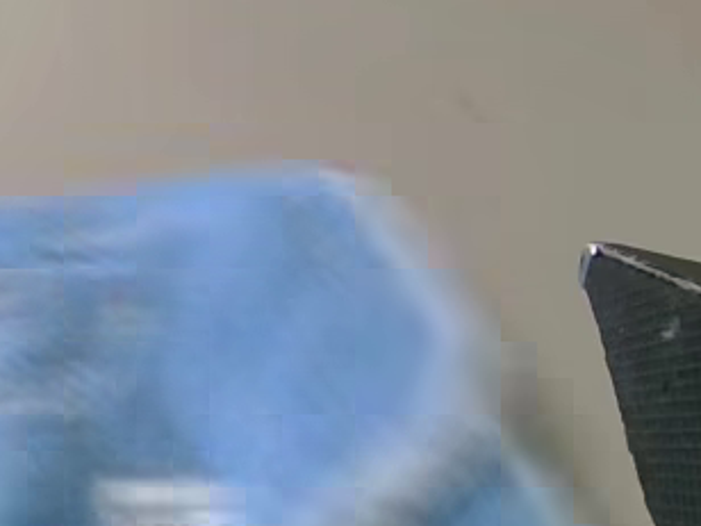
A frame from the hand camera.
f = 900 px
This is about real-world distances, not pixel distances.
**How far is it from the point at (258,483) over to the point at (3,260)?**
3.8 inches

**From the viewpoint of this shot, is the point at (645,356) under 6.8 inches away?**
Yes

**how far is it the point at (144,426) to the point at (196,413)**
0.5 inches

**Find the distance between the point at (196,413) and the camera.**
8.4 inches

**At what distance from the camera does the point at (258,483) appear?**
7.9 inches

**Say the depth of the point at (3,260).**
9.3 inches

